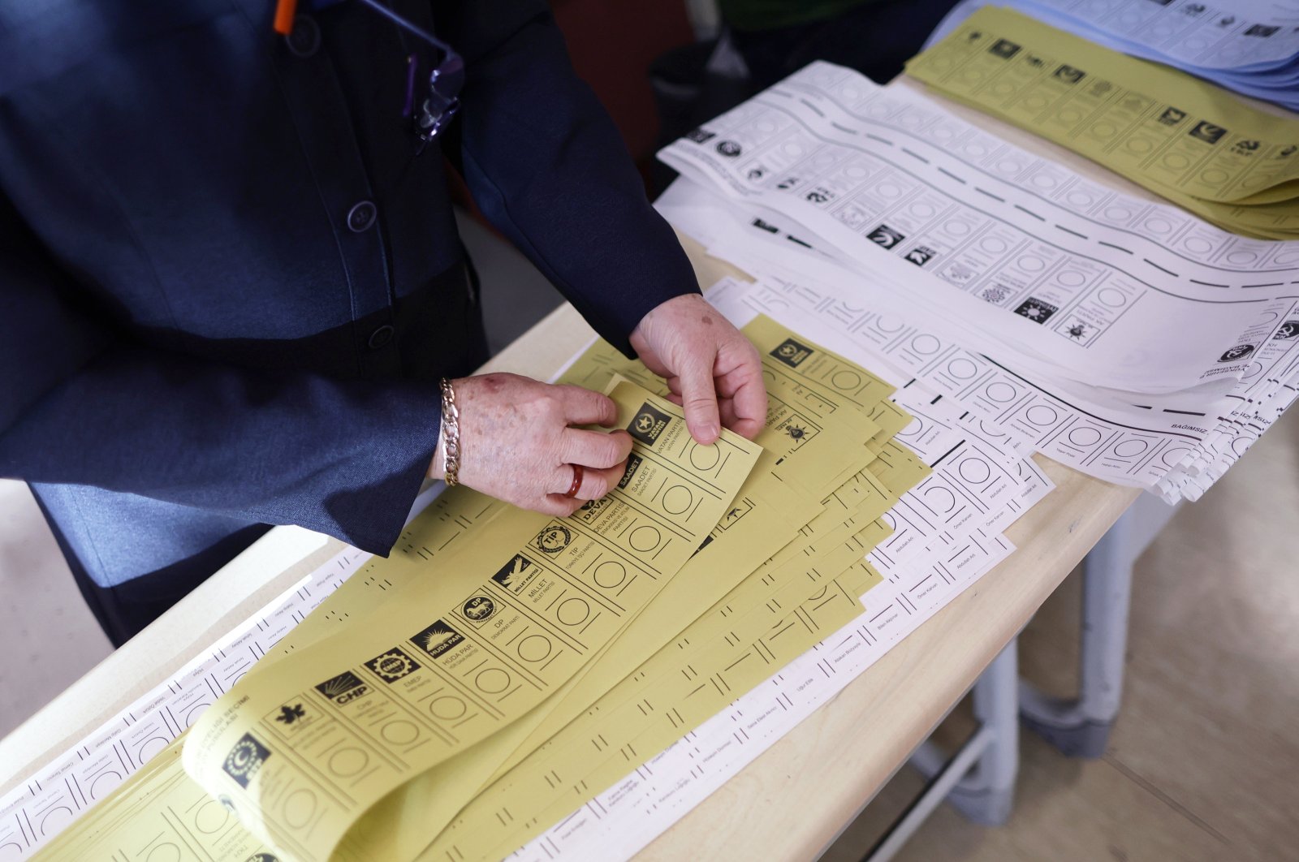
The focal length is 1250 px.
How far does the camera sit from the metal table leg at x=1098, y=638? The depth is 1.062 m.
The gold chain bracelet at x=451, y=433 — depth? I'd say 0.699 m.
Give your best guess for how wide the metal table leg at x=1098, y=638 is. That'd be about 0.041 m.
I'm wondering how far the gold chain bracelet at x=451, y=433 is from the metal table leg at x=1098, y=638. approx 0.637 m
